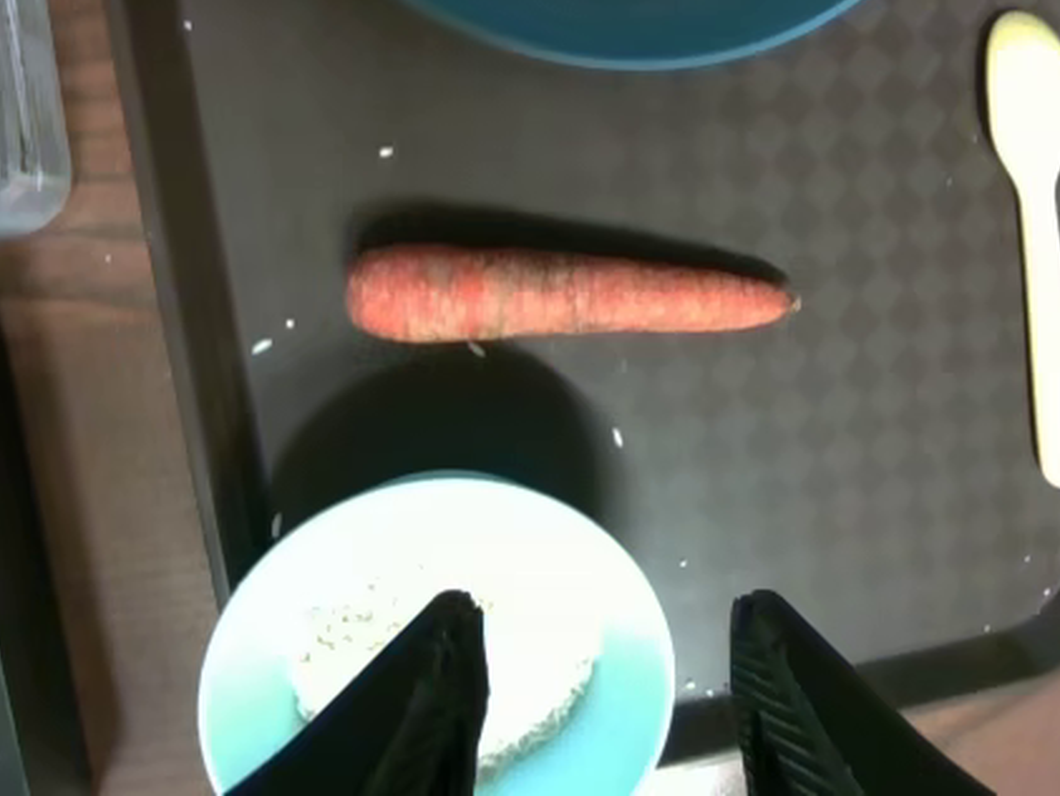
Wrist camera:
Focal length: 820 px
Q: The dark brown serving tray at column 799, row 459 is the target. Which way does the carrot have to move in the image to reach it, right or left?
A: right
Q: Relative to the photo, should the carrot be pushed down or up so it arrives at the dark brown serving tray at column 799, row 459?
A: down
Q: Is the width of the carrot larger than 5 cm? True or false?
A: False.
